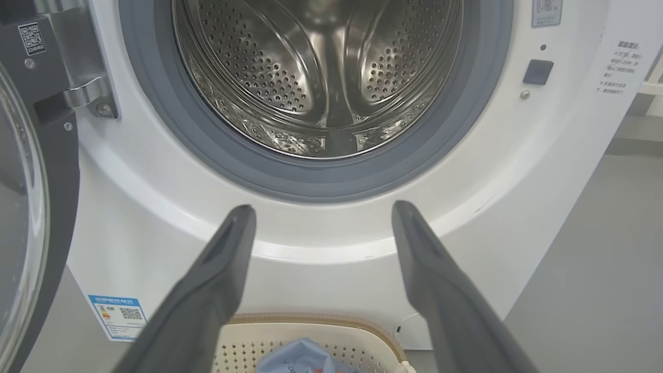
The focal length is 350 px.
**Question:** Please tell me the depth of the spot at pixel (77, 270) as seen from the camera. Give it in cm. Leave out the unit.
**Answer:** 40.8

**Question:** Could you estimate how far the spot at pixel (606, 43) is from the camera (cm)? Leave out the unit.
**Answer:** 26.2

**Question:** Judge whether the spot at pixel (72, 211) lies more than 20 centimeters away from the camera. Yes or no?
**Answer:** Yes.

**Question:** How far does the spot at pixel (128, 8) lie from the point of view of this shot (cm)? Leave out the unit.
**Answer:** 24.9

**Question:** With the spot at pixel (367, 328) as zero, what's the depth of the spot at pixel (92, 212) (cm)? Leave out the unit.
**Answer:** -8.2

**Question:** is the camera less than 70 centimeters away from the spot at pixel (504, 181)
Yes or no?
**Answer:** Yes.

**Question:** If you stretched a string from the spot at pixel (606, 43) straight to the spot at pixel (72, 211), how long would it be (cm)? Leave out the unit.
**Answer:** 45.1

